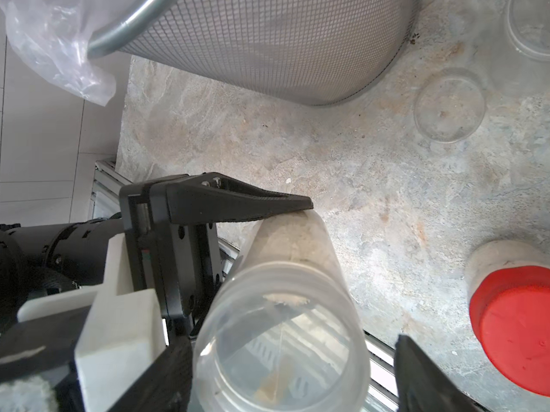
> Approach-axis distance from fingertips to the bin seen at (269, 26), please. I need it in centimetres. Number only.
13.0
> Left or right of the claw is the bin seen at (269, 26)?
left
